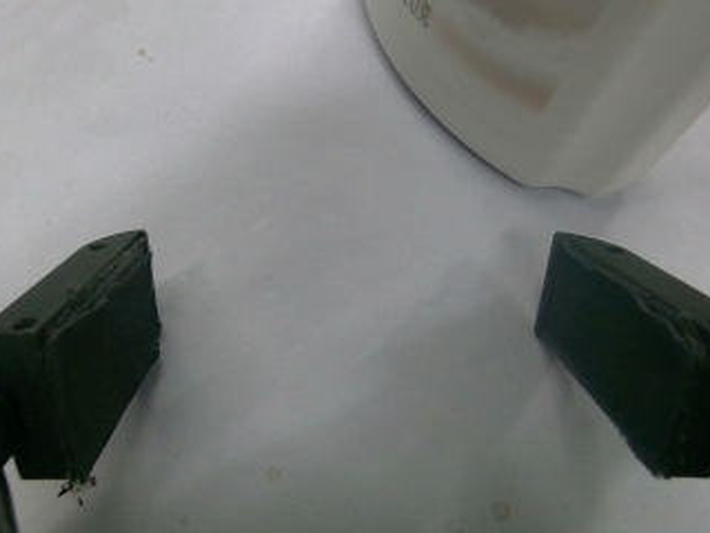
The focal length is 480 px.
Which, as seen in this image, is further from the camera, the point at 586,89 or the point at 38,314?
the point at 586,89

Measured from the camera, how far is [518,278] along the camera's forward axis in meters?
0.113

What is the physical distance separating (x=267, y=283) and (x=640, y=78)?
0.081 meters

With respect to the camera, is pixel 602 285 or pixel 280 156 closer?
pixel 602 285

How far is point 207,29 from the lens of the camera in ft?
0.444

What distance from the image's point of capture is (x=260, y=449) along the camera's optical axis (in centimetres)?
9.2

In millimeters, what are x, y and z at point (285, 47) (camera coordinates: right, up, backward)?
(-20, 62, -135)

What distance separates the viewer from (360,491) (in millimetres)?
91

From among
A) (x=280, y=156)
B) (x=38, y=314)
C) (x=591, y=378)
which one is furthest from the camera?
(x=280, y=156)

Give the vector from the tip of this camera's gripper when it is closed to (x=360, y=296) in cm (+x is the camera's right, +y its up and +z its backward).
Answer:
(0.0, -0.5, 0.5)

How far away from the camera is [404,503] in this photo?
9.1 centimetres

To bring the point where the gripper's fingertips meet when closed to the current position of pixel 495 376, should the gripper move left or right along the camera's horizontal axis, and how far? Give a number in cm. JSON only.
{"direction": "right", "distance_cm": 2.8}

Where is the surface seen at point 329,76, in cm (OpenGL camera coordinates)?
(-0.7, 5.2, -13.2)

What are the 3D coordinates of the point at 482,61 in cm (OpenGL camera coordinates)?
(2.6, 4.3, -10.2)

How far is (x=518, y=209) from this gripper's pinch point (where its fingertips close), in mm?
42

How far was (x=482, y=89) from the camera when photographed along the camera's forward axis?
0.107 meters

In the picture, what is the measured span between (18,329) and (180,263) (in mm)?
48

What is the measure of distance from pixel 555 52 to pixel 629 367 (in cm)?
5.6

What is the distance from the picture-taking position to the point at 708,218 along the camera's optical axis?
12.5cm

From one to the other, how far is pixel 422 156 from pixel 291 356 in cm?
6.1

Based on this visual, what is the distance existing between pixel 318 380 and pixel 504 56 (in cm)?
7.5

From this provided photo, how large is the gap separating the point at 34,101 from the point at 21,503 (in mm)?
98

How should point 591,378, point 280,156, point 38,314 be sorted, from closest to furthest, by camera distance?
point 38,314 → point 591,378 → point 280,156

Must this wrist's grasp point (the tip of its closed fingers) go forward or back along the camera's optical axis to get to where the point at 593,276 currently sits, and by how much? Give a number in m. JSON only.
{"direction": "back", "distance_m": 0.031}

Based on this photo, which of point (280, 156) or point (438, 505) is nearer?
point (438, 505)

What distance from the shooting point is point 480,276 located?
11.2cm

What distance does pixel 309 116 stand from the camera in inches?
4.96
